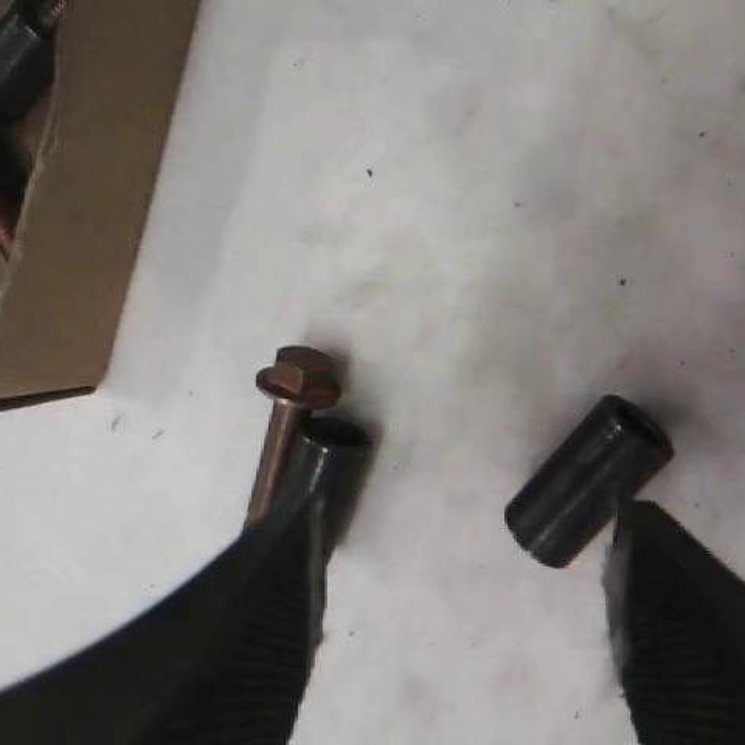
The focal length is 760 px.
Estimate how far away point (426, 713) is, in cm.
19.0
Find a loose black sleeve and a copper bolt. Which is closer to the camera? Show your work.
Loose black sleeve: pixel (592, 481), depth ~ 14.8 cm
Copper bolt: pixel (284, 416), depth ~ 18.0 cm
Comparison: 14.8 < 18.0
Answer: loose black sleeve
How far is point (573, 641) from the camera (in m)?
0.17
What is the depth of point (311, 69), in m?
0.18
